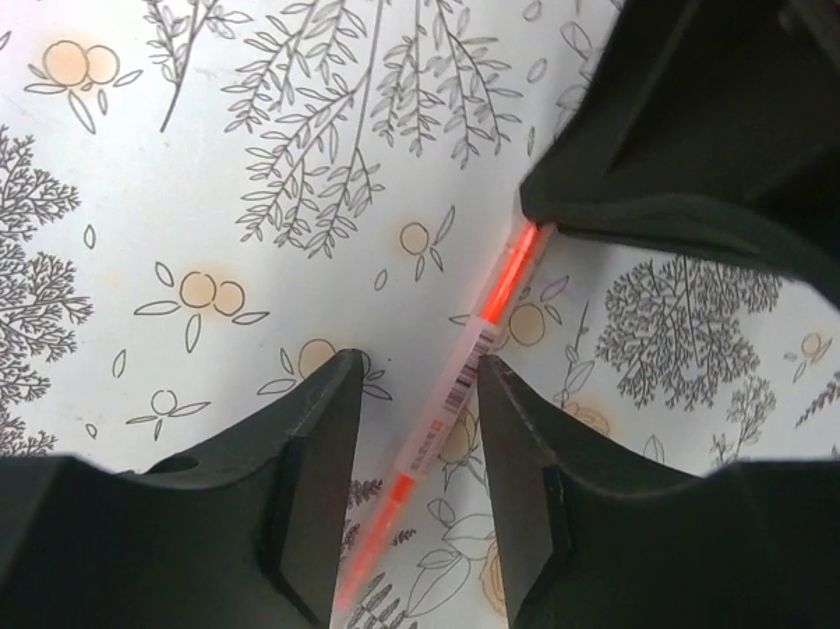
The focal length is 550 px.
In which direction and by how much should the end effector translate sideways to align with the orange-pink pen at 443,406, in millimeters? A rough figure will do. Answer: Right by 8 mm.
So how far away from us is the orange-pink pen at 443,406 in this picture, in millimeters? A rough figure will do. Answer: 160 mm.
